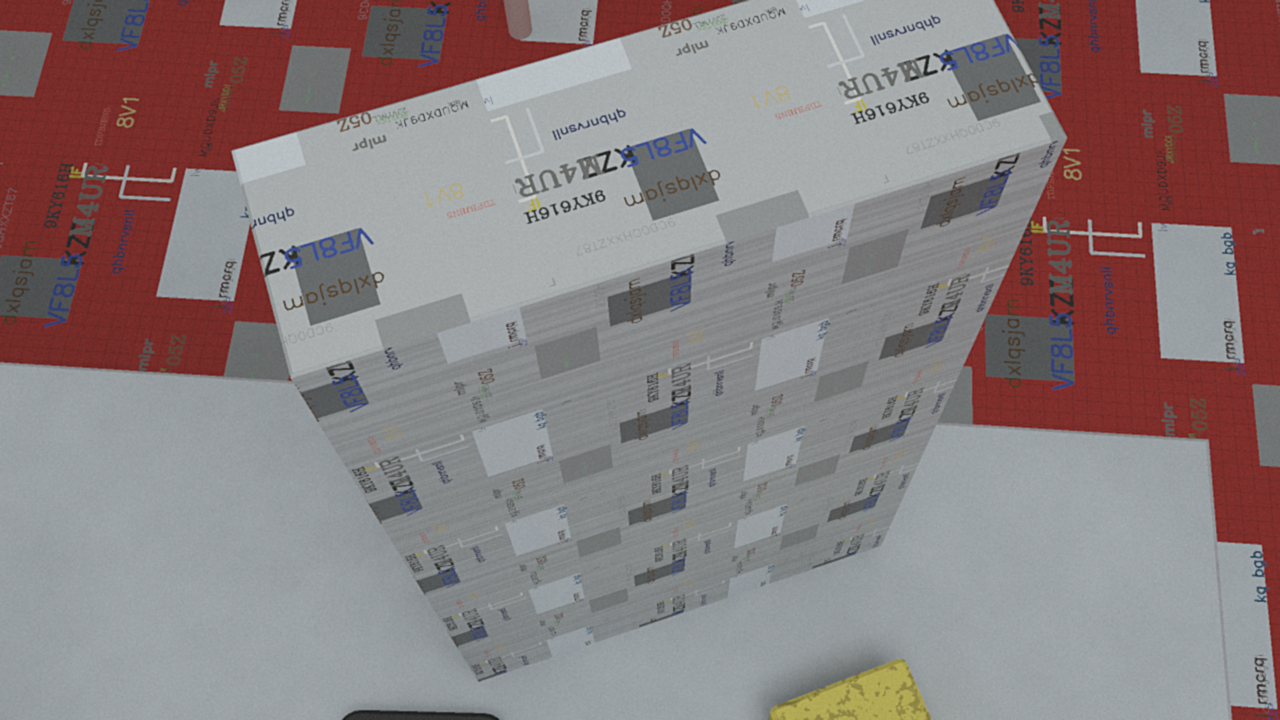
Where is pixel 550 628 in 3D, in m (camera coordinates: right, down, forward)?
(-0.034, 0.103, 0.559)

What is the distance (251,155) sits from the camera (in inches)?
12.87

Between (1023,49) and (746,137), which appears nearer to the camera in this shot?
(746,137)

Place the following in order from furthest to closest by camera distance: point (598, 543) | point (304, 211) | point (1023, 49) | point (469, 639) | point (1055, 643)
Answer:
point (1023, 49), point (1055, 643), point (469, 639), point (598, 543), point (304, 211)

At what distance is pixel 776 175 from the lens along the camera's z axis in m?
0.322

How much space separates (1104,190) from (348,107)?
86.6 cm

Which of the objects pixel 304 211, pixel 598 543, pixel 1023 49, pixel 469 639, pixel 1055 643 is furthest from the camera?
pixel 1023 49

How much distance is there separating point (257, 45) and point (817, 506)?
137.9 cm

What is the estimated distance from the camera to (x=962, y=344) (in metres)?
0.425

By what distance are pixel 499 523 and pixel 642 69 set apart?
15.6 centimetres

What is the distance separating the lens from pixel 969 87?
1.083 feet

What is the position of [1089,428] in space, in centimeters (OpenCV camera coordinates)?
(46.7, 7.1, 151.7)

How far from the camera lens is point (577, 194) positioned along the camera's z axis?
1.053 feet

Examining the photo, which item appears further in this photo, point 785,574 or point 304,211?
point 785,574

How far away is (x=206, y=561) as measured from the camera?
0.622 metres

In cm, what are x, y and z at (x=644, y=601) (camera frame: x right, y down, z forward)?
(0.2, 9.4, 57.0)

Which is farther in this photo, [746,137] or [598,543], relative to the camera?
[598,543]

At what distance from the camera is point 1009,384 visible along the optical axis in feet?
5.050

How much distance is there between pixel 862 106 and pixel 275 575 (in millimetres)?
385

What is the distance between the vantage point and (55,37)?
174.5cm

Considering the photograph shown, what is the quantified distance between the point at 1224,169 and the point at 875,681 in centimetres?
125.9

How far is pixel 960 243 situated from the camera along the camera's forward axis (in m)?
0.358

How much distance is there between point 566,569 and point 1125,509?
0.867 ft
